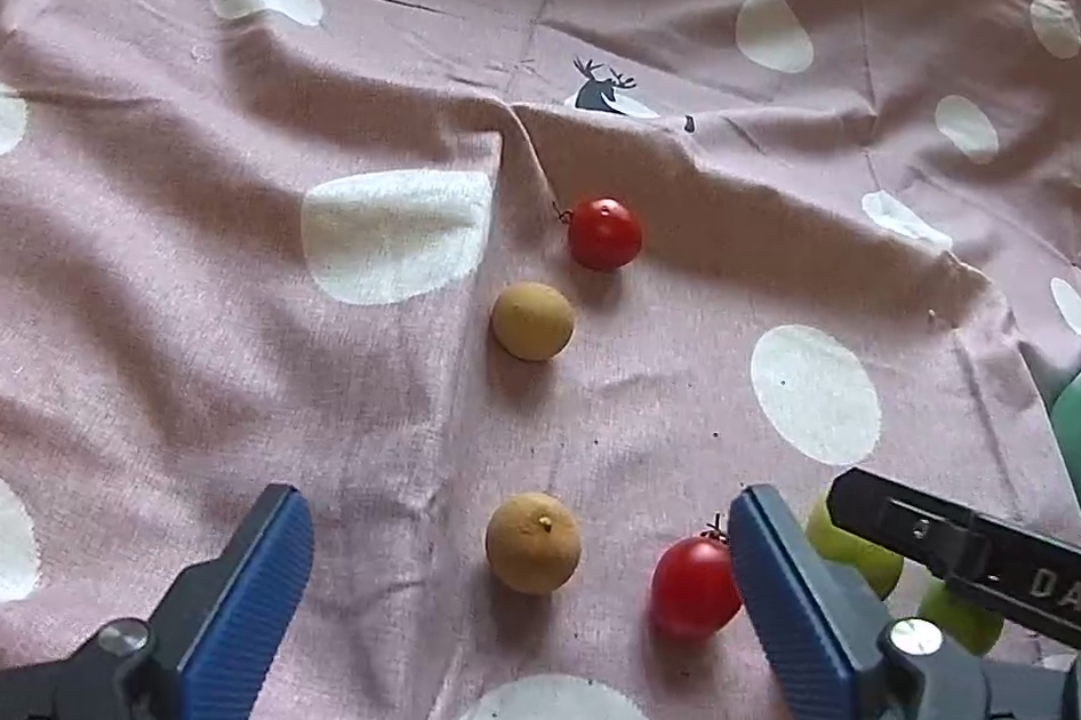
Estimate the tan longan at <533, 543>'s real width, not how big it looks in the image. (in millimeters)

25 mm

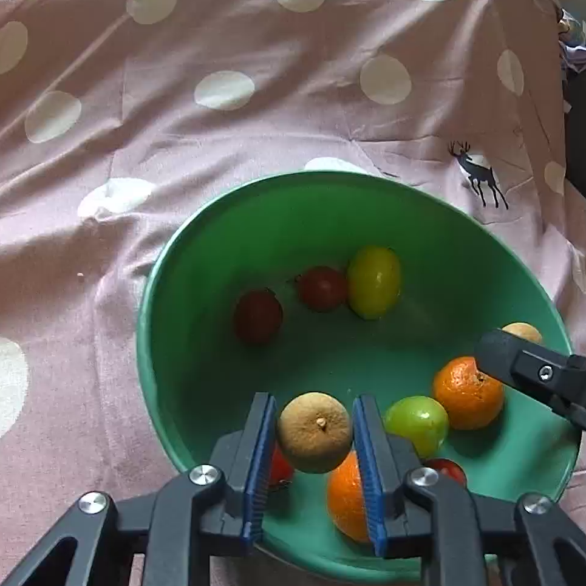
Estimate the yellow-green fruit at <373, 280>'s real width, not how big it looks in the image. (in millimeters)

34 mm

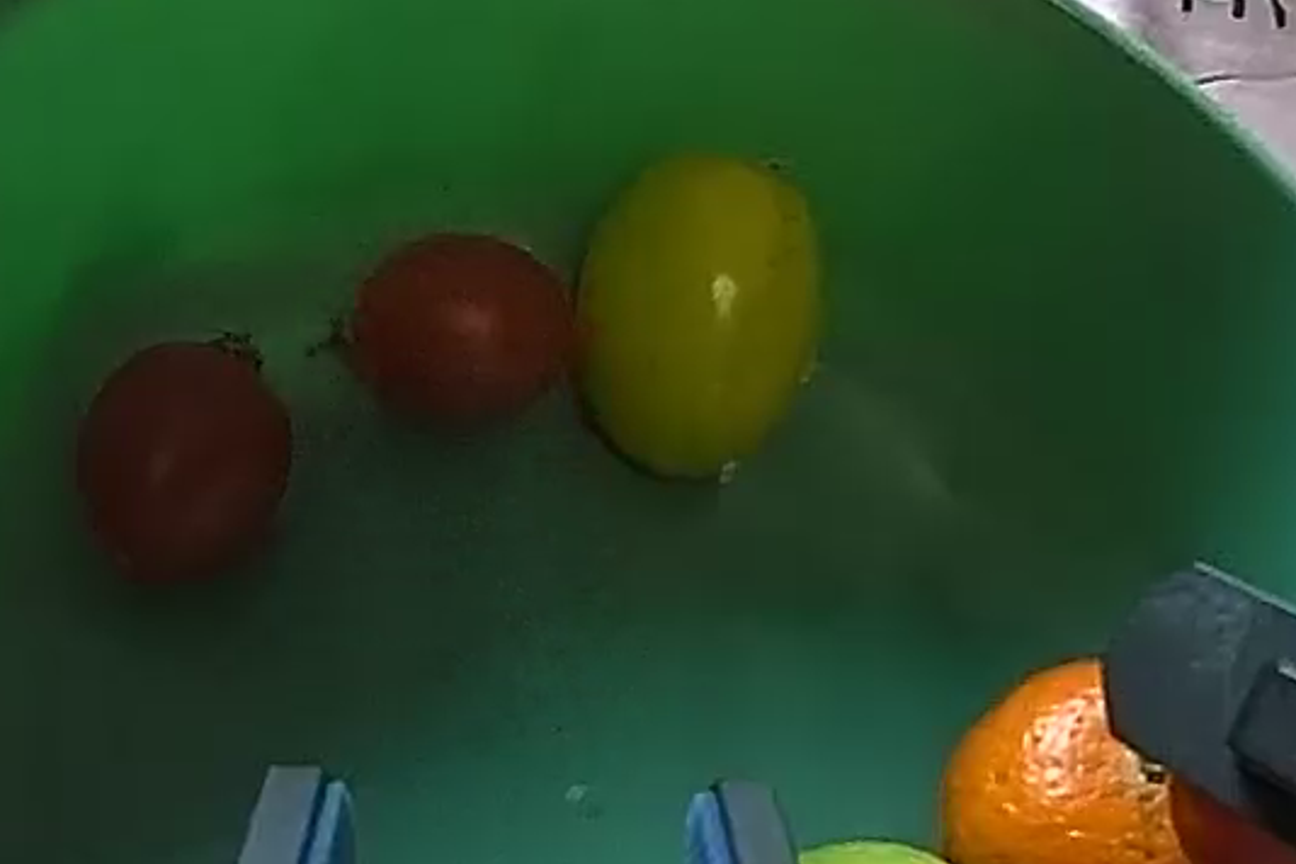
Estimate the yellow fruit at <697, 307>'s real width, not how big it looks in the image. (in millimeters)

36 mm

